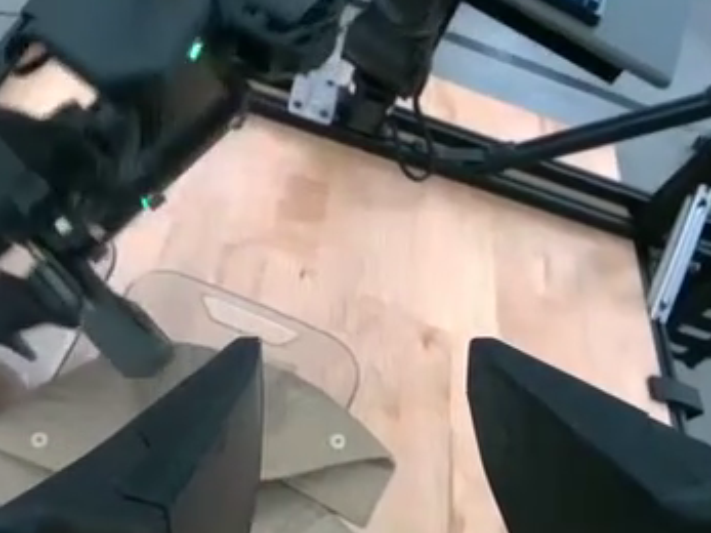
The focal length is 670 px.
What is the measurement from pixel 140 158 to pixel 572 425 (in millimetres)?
250

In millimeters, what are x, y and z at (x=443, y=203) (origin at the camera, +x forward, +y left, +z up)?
(747, -96, 70)

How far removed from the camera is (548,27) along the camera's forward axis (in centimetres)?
95.8

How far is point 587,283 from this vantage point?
75.5 centimetres

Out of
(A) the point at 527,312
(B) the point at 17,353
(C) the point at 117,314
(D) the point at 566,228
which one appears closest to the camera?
(C) the point at 117,314

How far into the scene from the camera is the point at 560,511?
79mm

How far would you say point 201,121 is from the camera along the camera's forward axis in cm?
30.0

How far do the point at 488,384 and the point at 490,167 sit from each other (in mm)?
690

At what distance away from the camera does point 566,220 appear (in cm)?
80.5

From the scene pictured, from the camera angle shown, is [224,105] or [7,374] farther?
[7,374]

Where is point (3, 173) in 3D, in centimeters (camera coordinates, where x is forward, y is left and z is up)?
(26.4, 14.8, 3.9)

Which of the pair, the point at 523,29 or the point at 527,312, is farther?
the point at 523,29

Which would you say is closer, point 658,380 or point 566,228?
point 658,380

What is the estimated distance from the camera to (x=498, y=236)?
74.8cm

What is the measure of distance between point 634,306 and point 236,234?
44.8 cm

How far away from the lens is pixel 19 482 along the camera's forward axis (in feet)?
1.020

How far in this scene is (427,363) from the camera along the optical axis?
61.7 cm

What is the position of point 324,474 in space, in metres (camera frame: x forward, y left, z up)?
(0.357, 0.017, -0.110)

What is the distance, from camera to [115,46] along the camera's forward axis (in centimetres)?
23.8

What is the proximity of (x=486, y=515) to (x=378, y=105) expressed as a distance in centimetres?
41.5

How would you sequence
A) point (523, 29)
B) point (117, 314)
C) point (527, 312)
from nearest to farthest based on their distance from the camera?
point (117, 314) < point (527, 312) < point (523, 29)

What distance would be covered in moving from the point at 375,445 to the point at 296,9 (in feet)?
0.723

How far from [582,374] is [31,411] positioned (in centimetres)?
52.2
